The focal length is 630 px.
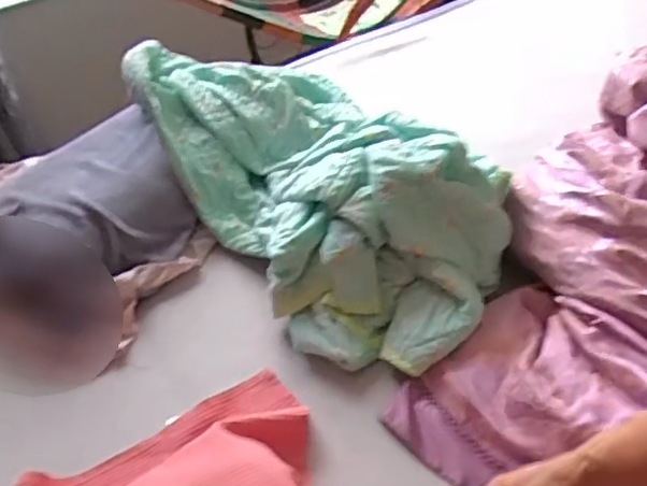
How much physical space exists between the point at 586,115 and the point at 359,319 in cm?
139.3

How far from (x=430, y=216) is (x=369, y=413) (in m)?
0.244

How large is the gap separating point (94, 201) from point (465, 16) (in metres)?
1.046

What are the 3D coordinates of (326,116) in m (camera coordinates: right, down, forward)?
(0.005, -0.215, 1.065)

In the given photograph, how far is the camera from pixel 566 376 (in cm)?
67.5

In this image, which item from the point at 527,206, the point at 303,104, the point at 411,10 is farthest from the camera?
the point at 411,10

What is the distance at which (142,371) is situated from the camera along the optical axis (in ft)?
2.670

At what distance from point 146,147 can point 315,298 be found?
40.4cm

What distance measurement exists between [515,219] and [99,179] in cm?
61.8

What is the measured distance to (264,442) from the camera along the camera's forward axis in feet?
2.217

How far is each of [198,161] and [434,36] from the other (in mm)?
771

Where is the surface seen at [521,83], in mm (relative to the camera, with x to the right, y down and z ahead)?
(570, -459, 1803)

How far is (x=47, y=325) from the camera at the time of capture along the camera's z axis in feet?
2.697

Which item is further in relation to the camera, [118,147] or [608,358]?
[118,147]

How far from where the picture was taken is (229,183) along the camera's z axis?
3.332 ft

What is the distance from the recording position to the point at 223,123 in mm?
1055

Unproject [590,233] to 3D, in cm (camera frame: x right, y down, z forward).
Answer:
(33.2, -1.1, 77.9)

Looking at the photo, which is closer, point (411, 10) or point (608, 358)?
point (608, 358)

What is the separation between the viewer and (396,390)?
28.99 inches

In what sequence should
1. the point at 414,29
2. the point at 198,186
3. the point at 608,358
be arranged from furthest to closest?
the point at 414,29
the point at 198,186
the point at 608,358

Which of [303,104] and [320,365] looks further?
[303,104]

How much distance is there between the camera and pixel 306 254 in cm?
82.5

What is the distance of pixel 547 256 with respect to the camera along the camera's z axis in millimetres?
784
